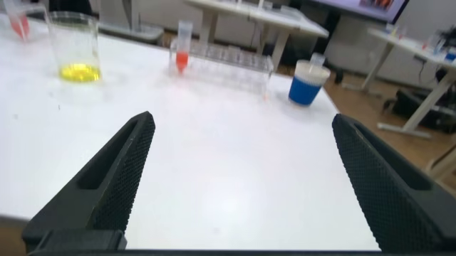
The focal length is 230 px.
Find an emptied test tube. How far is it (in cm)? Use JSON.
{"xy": [186, 25], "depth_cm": 49.7}
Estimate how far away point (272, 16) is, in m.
1.763
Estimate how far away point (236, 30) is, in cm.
335.6
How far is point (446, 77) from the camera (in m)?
1.851
